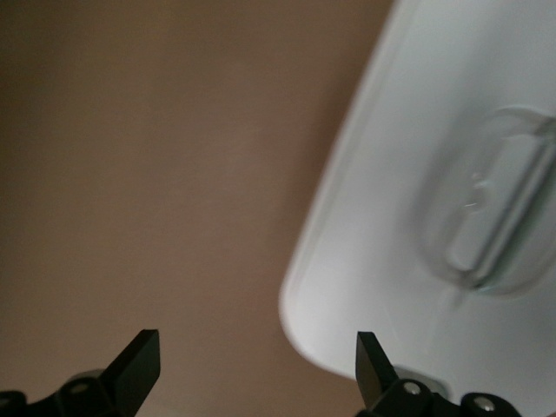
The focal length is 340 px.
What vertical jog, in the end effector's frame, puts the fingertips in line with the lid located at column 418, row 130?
Up 0.109 m.

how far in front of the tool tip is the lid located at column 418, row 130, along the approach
0.058 m.

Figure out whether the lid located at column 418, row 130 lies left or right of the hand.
Right.

